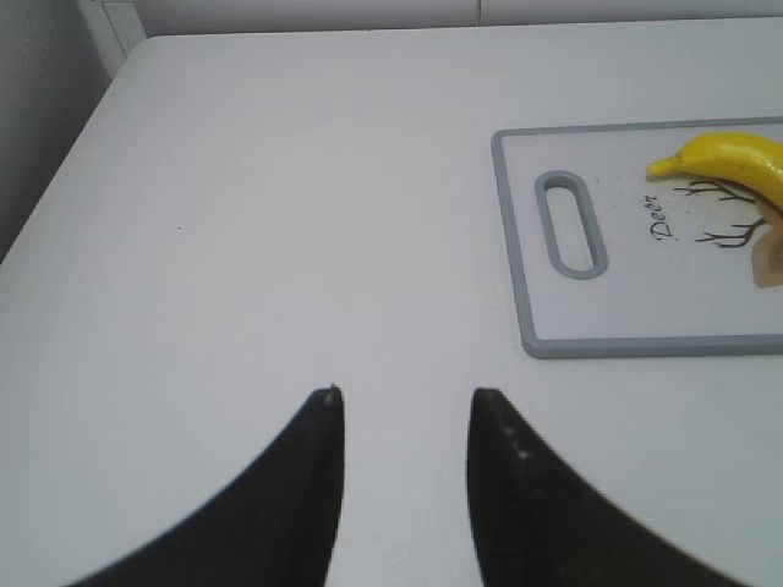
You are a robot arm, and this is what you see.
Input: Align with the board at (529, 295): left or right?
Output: Right
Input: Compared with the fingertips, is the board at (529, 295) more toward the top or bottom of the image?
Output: Top
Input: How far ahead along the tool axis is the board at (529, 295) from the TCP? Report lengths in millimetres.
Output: 279mm
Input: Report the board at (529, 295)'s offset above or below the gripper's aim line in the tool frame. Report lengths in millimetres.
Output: 83mm down
